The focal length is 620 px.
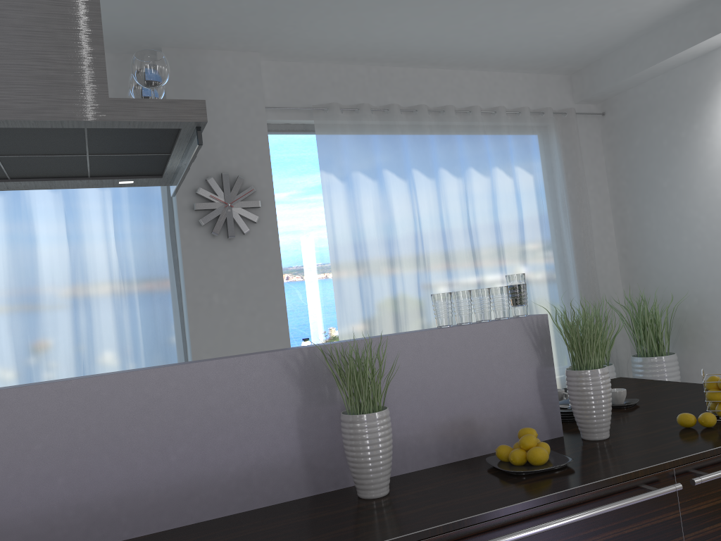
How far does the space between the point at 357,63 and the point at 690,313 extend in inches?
148

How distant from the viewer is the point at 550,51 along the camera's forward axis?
18.7ft

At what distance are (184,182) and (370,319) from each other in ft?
6.10

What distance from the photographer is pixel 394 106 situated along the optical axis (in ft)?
17.9

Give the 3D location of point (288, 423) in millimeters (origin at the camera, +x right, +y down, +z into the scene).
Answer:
(-218, 463, 1887)

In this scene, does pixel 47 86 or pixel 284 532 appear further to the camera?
pixel 47 86

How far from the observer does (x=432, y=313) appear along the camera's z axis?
18.0ft

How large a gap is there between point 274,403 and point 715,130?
5017 mm

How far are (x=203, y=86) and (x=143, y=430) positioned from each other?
11.9 feet

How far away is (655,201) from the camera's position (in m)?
5.95

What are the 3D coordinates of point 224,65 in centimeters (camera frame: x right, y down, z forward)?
(-106, -160, 487)

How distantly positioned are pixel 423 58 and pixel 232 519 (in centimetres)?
463

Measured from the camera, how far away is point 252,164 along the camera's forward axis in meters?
4.88

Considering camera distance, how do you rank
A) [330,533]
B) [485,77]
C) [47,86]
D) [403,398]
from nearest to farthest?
[330,533], [47,86], [403,398], [485,77]

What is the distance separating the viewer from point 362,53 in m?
5.24

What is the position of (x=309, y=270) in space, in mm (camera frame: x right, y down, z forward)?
(-431, 3, 5271)

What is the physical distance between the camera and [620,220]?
635cm

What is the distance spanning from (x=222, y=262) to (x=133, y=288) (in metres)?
0.66

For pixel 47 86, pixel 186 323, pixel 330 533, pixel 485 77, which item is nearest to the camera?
pixel 330 533

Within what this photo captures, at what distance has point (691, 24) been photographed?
5119 millimetres

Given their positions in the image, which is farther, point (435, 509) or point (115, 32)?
point (115, 32)

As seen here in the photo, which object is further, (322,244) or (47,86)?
(322,244)

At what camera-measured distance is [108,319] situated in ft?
14.6
